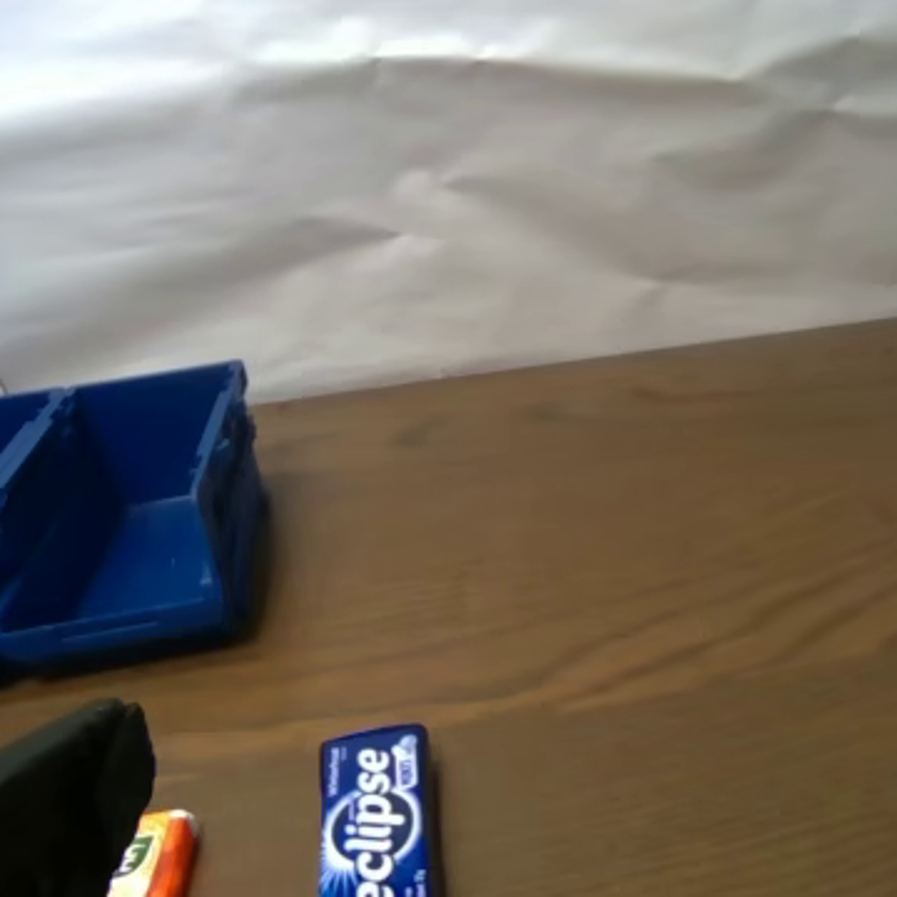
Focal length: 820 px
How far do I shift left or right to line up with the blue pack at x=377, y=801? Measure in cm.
left by 5.5

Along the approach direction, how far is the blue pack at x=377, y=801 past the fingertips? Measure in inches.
4.3

